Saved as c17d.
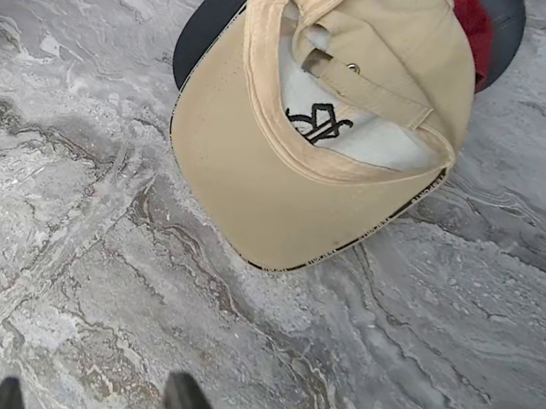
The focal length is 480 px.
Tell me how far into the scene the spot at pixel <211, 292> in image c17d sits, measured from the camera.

15.5 in

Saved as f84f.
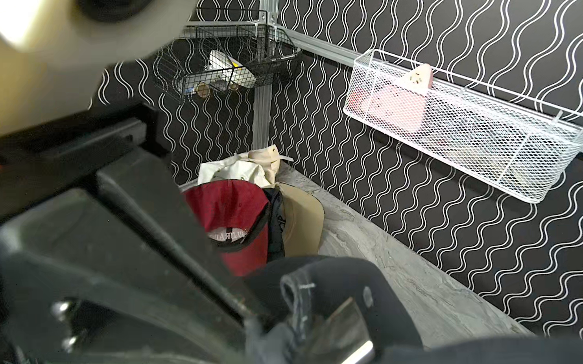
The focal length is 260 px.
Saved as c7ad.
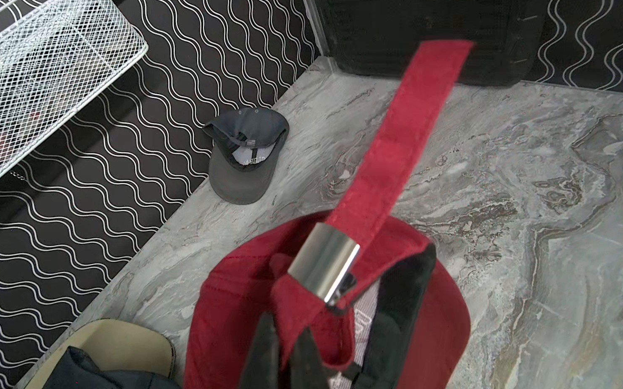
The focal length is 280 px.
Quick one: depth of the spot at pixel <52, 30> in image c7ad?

11.8 in

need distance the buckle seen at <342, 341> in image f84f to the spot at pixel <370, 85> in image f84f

21.2 in

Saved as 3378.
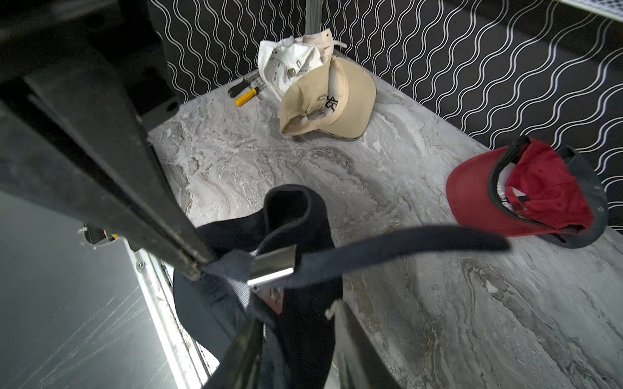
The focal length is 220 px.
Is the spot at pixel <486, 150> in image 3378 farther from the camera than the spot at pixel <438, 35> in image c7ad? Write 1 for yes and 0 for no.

1

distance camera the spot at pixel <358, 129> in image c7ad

22.8 in

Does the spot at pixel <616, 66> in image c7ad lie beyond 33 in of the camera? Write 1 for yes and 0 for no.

0

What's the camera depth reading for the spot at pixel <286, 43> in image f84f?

30.8 in

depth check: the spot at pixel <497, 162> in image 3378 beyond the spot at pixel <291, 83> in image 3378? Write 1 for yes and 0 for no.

0

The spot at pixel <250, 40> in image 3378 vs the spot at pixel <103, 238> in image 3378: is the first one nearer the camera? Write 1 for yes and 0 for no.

0

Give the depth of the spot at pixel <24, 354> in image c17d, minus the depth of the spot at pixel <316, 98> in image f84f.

-18.7 in

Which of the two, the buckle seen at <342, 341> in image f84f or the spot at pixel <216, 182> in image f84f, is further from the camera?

the spot at pixel <216, 182> in image f84f

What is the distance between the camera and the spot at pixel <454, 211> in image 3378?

18.6 in

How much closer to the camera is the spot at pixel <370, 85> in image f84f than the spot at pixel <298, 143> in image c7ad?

3.4 in

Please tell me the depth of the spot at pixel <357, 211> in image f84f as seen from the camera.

33.2 in

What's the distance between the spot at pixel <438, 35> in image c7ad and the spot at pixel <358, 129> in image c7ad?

8.0 in

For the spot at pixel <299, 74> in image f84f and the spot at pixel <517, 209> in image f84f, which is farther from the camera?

the spot at pixel <299, 74> in image f84f

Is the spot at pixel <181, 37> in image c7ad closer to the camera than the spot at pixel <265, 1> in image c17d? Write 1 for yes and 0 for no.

0

